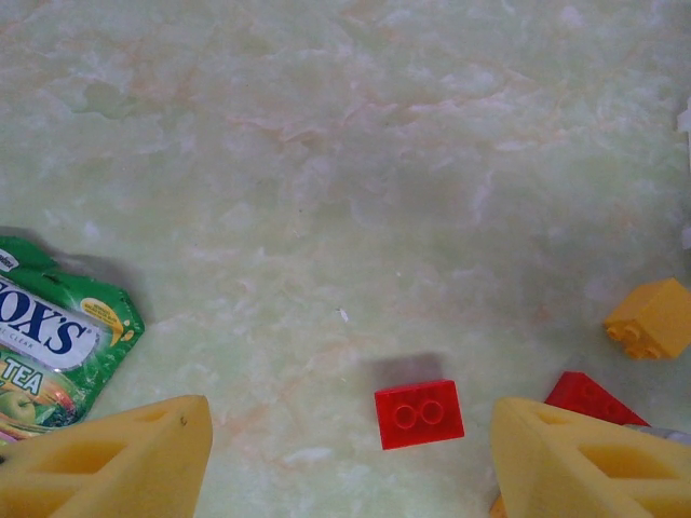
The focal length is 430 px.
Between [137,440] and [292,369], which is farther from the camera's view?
[292,369]

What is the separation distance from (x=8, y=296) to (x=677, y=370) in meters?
0.425

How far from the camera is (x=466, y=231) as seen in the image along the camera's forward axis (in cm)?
29.2

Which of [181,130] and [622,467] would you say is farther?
[181,130]

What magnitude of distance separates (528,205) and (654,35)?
185 mm

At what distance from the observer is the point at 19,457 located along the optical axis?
0.212ft

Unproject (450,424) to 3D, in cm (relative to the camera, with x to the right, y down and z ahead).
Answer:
(6.1, 9.6, 24.4)

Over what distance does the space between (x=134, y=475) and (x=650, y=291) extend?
0.986 feet

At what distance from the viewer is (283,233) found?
0.944ft

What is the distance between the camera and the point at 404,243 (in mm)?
289

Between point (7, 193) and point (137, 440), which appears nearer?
point (137, 440)

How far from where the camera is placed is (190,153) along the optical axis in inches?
11.75

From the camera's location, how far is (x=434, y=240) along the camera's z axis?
29.0 centimetres

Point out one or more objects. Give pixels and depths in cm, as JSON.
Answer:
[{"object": "green snack packet", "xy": [54, 335], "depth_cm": 24.7}]

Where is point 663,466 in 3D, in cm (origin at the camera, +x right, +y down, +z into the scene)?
(4.8, 3.1, 6.3)

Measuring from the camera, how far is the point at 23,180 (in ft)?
0.951

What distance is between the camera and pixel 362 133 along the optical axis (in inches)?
12.05

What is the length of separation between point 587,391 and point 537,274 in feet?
0.258
